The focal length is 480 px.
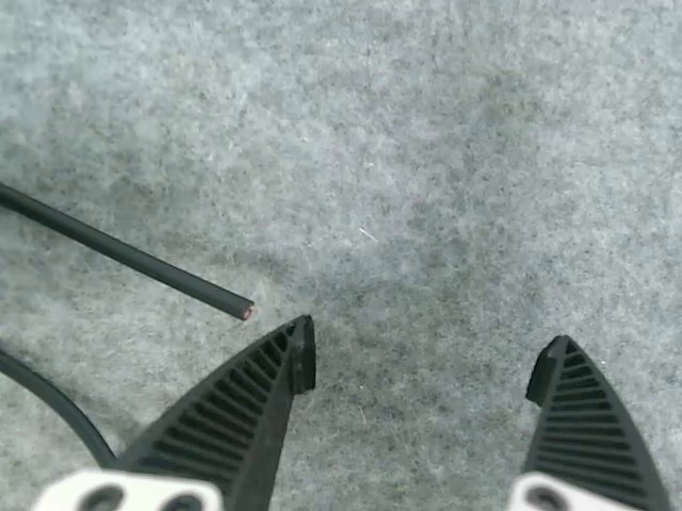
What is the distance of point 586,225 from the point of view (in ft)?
0.558

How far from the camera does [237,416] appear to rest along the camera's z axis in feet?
0.300

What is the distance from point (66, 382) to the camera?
140mm

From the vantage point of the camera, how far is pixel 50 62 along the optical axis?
0.150 m

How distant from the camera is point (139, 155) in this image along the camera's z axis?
15.1 centimetres

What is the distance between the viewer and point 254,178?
15.5 centimetres

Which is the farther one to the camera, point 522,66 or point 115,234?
point 522,66

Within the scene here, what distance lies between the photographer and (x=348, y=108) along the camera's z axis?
162 millimetres

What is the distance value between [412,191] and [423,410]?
7.1cm

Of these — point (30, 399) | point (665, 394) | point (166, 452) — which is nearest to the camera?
point (166, 452)

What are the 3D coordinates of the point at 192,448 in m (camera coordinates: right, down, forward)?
(-0.024, 0.033, 0.080)

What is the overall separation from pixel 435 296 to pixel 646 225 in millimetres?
83

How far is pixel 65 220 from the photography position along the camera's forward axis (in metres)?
0.142

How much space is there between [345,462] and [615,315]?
0.104 m

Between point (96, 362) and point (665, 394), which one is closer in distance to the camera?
point (96, 362)

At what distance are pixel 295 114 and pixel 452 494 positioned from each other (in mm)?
131

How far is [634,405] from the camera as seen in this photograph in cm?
16.4

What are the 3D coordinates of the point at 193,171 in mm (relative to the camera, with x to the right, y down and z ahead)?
(-45, -25, 152)

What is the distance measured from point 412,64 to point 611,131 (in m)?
0.077

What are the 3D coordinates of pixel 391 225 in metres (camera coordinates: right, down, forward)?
(0.018, -0.008, 0.159)

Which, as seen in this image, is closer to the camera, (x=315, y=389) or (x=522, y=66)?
(x=315, y=389)

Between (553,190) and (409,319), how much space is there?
7.0 centimetres

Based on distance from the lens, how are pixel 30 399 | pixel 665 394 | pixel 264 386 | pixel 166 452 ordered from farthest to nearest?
1. pixel 665 394
2. pixel 30 399
3. pixel 264 386
4. pixel 166 452
